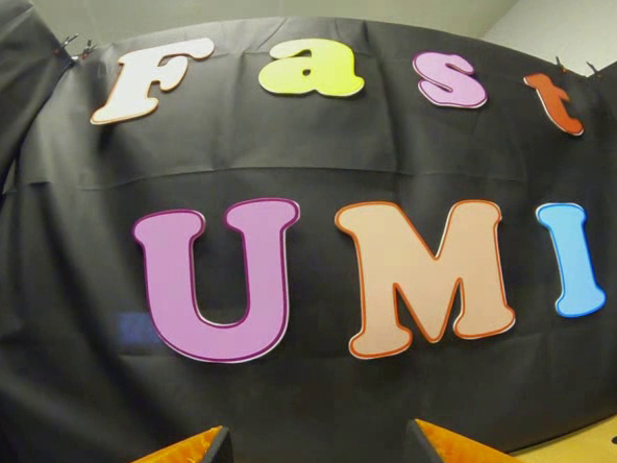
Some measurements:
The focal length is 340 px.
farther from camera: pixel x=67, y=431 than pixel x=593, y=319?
no
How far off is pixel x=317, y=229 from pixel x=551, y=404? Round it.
0.68 metres
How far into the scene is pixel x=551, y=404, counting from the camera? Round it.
0.50 metres
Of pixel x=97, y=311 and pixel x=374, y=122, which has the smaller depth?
pixel x=97, y=311
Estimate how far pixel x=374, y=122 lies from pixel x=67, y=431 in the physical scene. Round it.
0.95 metres
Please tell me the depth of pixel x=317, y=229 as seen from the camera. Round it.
0.58 metres
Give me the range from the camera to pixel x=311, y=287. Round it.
0.55 metres
